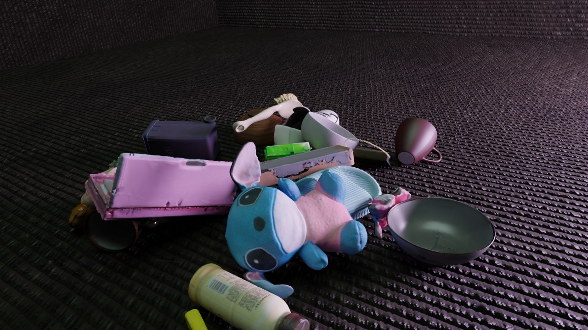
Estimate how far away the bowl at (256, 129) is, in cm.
110.4
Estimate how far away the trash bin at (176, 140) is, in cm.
98.9
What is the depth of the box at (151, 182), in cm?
69.2
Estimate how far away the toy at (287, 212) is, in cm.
60.6
